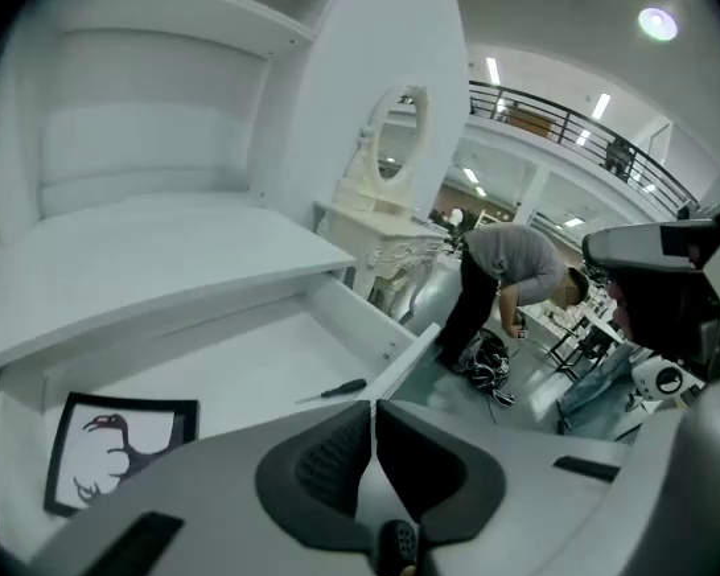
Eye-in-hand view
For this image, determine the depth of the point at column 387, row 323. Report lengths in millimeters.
344
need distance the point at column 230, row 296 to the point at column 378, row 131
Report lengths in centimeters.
111.5
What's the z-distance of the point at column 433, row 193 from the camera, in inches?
77.1
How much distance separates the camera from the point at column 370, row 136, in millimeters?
951
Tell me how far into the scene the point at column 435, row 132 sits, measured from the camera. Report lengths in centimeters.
136.1
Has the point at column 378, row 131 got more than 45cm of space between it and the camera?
Yes
